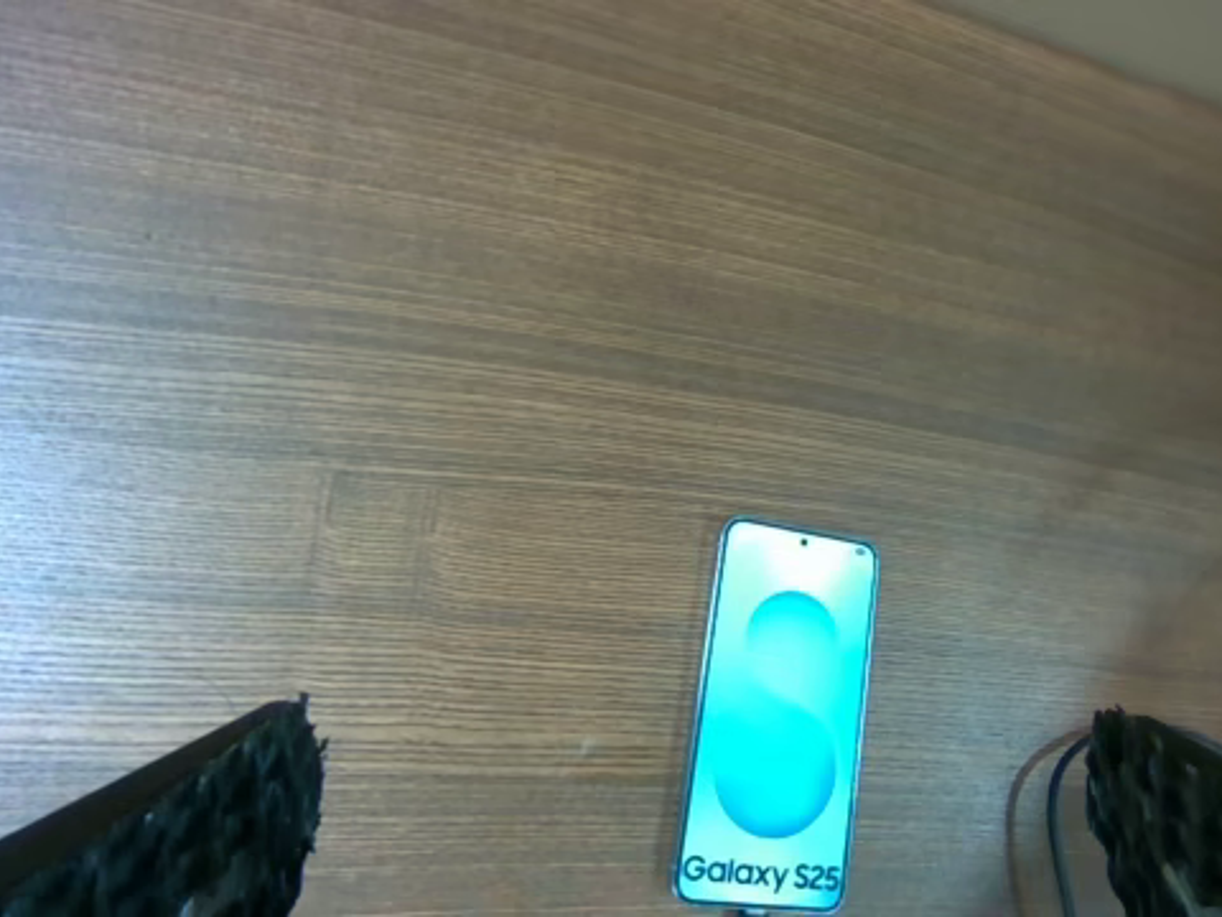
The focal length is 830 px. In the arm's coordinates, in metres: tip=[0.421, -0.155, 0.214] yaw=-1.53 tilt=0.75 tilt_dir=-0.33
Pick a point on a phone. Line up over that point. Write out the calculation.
Phone: at (772, 790)
Where the gripper would land: (521, 682)
Error right in the image ≈ 0.097 m
Error up in the image ≈ -0.040 m
Image right, in the arm's axes = (cos(yaw), sin(yaw)) = (cos(-1.53), sin(-1.53)) = (0.041, -0.999)
Image up, in the arm's axes = (-sin(yaw), cos(yaw)) = (0.999, 0.041)
Move = error right × image right + error up × image up = 0.097 × (0.041, -0.999) + (-0.040) × (0.999, 0.041) = (-0.036, -0.099) m
New position = tip + move = (0.421, -0.155) + (-0.036, -0.099) = (0.385, -0.254) m
Distance to move = √((-0.036)² + (-0.099)²) = 0.105 m
Lined up before moving (within 0.02 m)? 0.105 ≥ 0.02, so no
